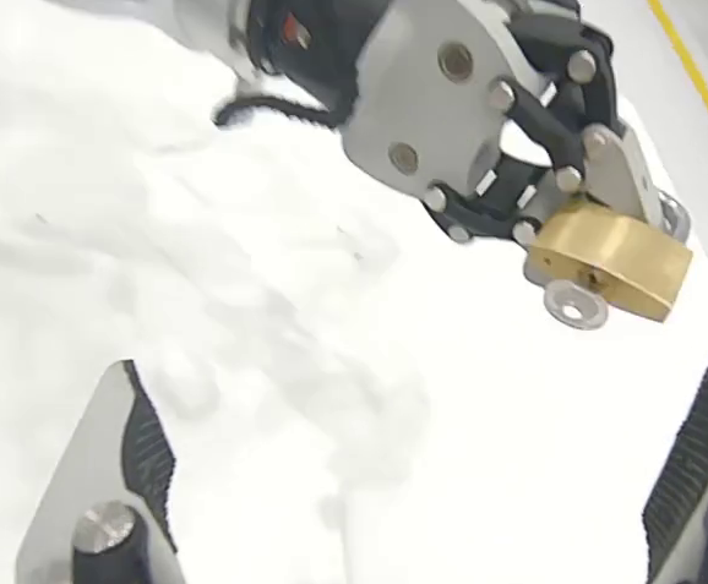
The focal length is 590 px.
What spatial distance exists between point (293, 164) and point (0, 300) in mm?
205

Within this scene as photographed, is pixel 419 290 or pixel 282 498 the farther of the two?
pixel 419 290

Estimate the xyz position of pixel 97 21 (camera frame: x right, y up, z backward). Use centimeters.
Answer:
(-18.7, 20.0, -44.3)

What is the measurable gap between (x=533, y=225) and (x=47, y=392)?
0.252 metres

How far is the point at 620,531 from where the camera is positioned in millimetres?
338

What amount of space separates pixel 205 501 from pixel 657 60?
8.615ft

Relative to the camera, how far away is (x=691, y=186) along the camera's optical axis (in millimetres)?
1909

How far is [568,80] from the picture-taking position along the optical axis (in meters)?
0.175

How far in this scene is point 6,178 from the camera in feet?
1.169

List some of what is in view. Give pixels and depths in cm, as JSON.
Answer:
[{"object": "lock", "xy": [615, 266], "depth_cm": 16.9}]

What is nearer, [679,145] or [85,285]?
[85,285]

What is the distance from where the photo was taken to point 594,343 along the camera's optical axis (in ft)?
1.354

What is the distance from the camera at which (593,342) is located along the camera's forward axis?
0.413 m

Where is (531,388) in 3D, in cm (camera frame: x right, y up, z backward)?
(12.0, -6.4, -37.7)

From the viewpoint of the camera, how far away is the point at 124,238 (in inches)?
14.06

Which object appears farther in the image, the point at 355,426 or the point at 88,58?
the point at 88,58

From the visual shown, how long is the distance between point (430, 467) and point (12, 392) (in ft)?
0.742

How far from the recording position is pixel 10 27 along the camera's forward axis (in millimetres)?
416
